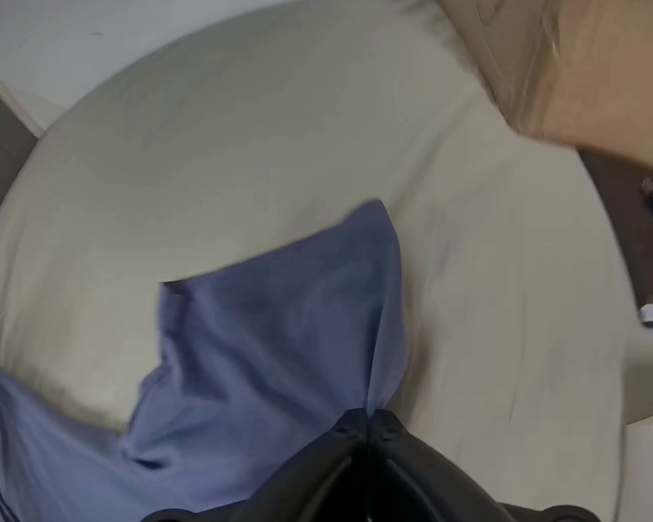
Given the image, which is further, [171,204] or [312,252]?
[171,204]

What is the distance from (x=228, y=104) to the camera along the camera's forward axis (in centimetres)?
28.5

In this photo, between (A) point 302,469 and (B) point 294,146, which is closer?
(A) point 302,469

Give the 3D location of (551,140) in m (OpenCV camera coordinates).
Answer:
(0.184, -0.110, 0.181)

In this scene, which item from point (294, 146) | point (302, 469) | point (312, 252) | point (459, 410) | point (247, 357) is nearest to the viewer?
point (302, 469)

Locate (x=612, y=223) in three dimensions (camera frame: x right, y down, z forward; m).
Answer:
(0.206, -0.036, 0.139)

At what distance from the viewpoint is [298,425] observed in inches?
5.05

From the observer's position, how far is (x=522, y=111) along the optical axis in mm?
178

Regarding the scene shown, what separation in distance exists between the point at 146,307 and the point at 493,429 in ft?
0.766

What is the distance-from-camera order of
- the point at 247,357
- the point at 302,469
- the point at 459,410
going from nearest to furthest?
the point at 302,469
the point at 459,410
the point at 247,357

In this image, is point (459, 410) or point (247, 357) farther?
point (247, 357)

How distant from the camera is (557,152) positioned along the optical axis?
177 millimetres

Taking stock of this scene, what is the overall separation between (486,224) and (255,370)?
0.160 metres

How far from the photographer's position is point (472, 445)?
0.108 m

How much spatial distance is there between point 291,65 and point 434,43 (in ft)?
0.589

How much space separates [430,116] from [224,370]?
0.783 ft

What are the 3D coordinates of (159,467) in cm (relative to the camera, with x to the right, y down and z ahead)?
(-11.3, 12.5, 13.2)

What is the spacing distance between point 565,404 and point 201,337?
0.214 meters

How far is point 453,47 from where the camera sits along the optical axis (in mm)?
274

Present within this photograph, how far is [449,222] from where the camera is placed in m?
0.164

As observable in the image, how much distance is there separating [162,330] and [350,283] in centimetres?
12.7

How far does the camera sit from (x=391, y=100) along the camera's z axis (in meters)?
0.230

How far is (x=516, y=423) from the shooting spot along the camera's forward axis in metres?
0.106
